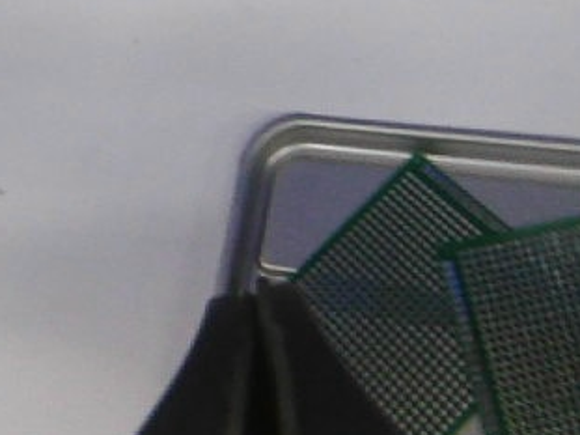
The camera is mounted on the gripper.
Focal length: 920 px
Question: Range to the spot at pixel 245,363?
Answer: 95 millimeters

Question: Which is more close to camera, the spot at pixel 153,422 or the spot at pixel 321,260?
Answer: The spot at pixel 153,422

Question: What is the depth value of the spot at pixel 96,191?
Answer: 293 millimeters

Question: depth of the spot at pixel 64,312
Answer: 280 millimeters

Question: Compute the depth of the spot at pixel 194,43 in camera coordinates.
Answer: 306 millimeters

